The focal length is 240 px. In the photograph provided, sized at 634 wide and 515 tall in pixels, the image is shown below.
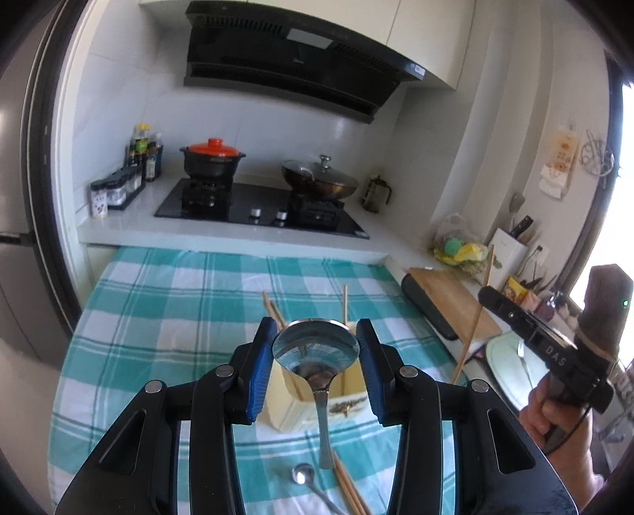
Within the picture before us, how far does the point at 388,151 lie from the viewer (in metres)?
1.189

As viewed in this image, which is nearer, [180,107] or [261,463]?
[261,463]

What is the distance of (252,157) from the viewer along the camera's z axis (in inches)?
41.74

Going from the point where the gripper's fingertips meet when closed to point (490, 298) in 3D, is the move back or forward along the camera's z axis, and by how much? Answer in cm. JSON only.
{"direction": "forward", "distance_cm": 4.4}

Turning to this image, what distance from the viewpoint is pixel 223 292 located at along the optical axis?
53.6cm

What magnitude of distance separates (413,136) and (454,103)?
29.3 cm

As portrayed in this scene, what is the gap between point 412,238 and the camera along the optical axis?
3.342ft

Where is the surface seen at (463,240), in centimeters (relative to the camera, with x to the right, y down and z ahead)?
(58.3, -8.7, 83.9)

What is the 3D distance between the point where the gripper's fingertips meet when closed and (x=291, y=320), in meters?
0.411

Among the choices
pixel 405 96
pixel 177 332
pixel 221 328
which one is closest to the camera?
pixel 177 332

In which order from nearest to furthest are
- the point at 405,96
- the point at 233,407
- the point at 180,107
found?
1. the point at 233,407
2. the point at 180,107
3. the point at 405,96

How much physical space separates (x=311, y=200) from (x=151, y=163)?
71.2cm

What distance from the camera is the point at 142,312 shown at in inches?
16.04

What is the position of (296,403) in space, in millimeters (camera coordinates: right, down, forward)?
(-22, 165, 251)

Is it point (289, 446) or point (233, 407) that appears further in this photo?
point (289, 446)

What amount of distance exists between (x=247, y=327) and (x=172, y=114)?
39.13 inches

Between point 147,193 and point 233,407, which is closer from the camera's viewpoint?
point 233,407

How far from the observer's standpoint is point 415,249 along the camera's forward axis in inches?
37.69

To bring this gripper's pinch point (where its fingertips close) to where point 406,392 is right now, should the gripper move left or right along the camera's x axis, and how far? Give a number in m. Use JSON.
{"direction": "right", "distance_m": 0.031}

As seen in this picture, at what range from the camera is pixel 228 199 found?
824 millimetres

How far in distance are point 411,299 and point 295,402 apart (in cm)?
54.9

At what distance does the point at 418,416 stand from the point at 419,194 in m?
1.086

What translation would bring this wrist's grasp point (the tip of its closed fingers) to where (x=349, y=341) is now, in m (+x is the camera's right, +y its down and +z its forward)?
(0.016, 0.001, -0.026)

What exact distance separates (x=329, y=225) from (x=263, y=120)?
1.953 ft

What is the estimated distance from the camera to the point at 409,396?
67mm

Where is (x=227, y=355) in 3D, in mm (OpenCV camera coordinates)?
(-159, 169, 404)

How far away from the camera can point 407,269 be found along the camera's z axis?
0.779m
